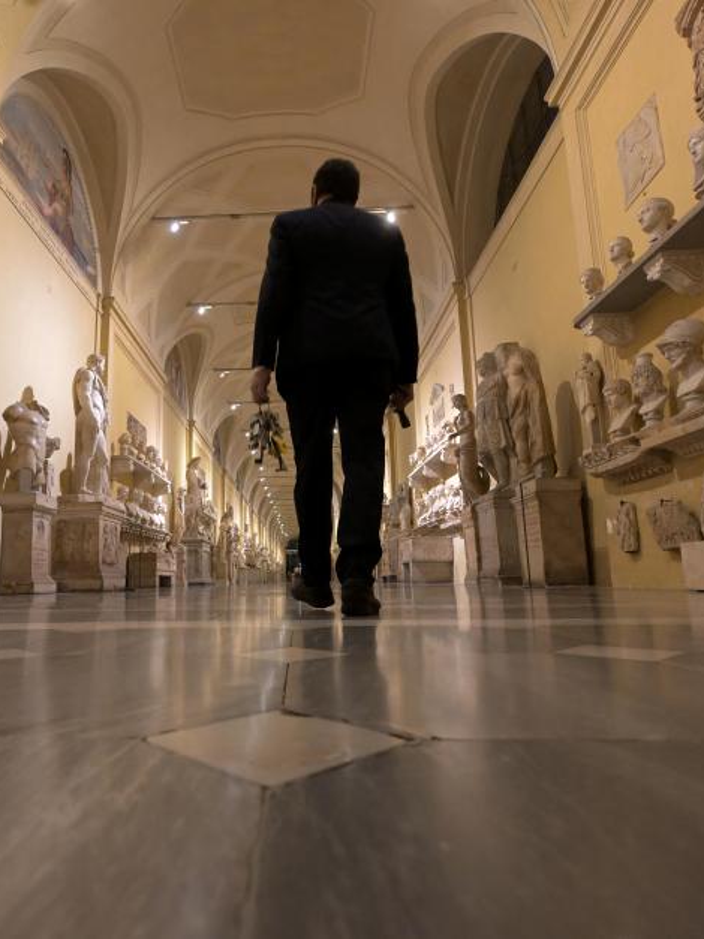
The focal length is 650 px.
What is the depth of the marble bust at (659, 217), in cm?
441.8
